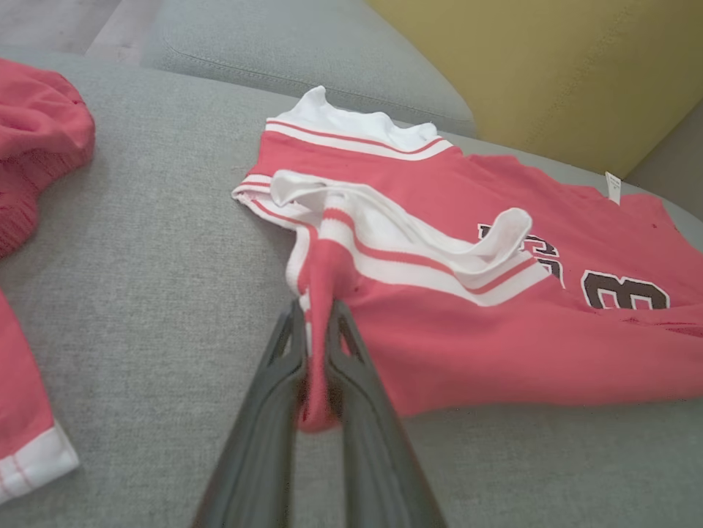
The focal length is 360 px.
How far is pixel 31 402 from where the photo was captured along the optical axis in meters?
0.09

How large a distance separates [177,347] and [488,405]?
0.14 metres

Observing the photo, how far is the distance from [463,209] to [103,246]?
8.79 inches

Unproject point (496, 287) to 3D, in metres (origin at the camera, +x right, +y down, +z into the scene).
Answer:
(0.068, 0.011, 0.177)

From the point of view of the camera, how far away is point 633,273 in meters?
0.28

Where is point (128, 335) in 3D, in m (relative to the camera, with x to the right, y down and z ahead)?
(-0.086, 0.027, 0.128)

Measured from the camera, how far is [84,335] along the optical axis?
0.401 feet

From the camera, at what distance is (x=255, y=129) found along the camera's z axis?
26.7 cm

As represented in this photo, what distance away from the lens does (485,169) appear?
0.32 metres

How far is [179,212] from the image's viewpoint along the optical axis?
17.8cm

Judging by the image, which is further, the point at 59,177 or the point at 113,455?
the point at 59,177

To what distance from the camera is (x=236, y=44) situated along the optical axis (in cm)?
48.1

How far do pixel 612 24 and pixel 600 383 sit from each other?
598 millimetres

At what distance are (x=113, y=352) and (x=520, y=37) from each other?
781mm

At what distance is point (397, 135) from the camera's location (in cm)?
31.5

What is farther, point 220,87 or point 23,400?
point 220,87

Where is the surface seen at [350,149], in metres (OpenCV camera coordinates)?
(-0.001, -0.085, 0.273)

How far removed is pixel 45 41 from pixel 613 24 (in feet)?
4.71

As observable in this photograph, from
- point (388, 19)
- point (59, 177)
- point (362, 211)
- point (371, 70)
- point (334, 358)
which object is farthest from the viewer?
point (388, 19)

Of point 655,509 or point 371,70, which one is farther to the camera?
point 371,70

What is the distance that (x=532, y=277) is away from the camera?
7.66 inches

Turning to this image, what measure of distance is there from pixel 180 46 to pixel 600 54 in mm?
599

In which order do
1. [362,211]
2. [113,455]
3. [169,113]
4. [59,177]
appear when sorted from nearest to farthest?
[113,455] < [362,211] < [59,177] < [169,113]
